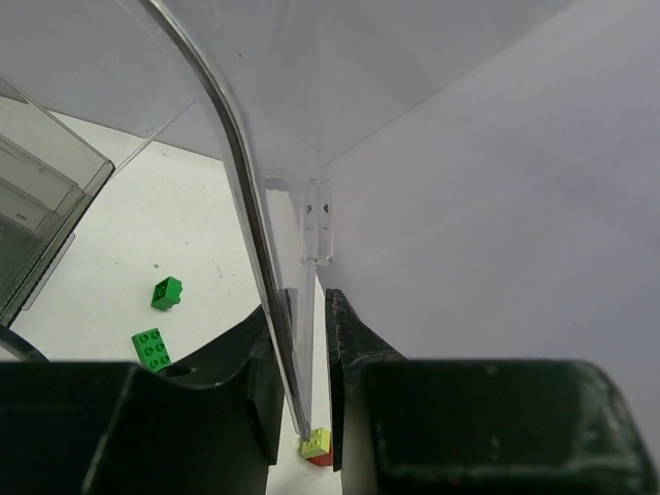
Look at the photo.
Query: How far is the spot at (645, 232) located from the spot at (57, 392)?
A) 77.9 cm
B) 170.2 cm
C) 115.2 cm
Result: A) 77.9 cm
Query: how far away is the spot at (585, 189) from the camera in this shot
A) 32.1 cm
B) 66.1 cm
C) 22.4 cm
D) 46.1 cm
Result: B) 66.1 cm
Query: Tell me the distance between the camera and the spot at (580, 344).
A) 14.0 cm
B) 30.4 cm
C) 66.0 cm
Result: C) 66.0 cm
